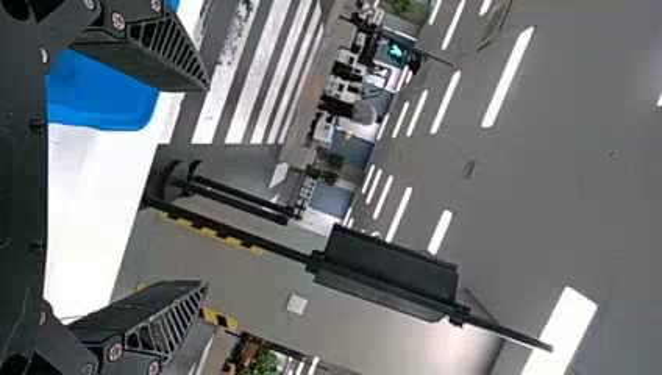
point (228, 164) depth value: 3.48 m.
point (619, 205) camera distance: 1.92 m.
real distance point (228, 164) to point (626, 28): 3.46 m.
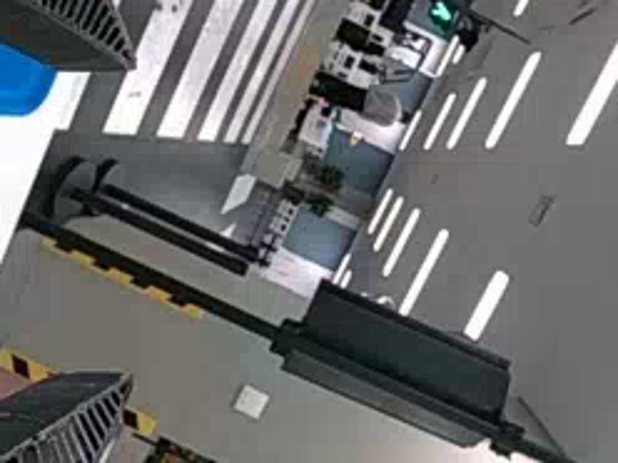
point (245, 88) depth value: 4.61 m.
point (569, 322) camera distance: 3.05 m.
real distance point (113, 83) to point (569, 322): 2.70 m.
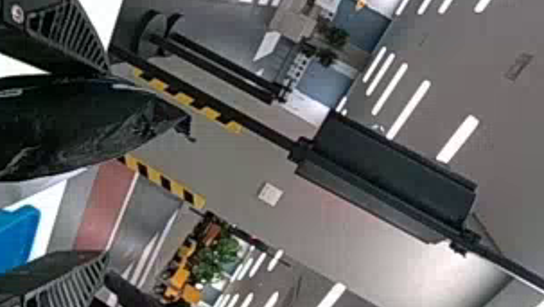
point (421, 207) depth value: 1.63 m.
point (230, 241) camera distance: 8.45 m.
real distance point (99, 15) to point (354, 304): 4.24 m.
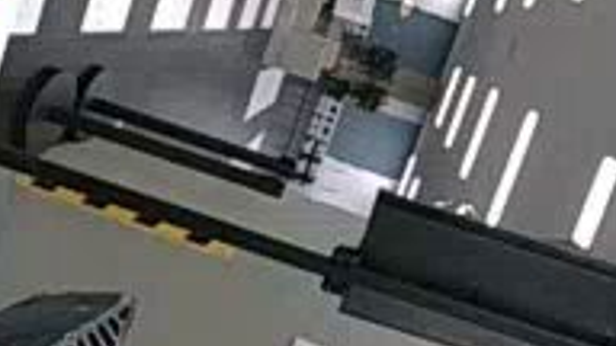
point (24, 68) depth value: 2.22 m.
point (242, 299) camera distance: 2.45 m.
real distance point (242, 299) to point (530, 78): 5.17 m.
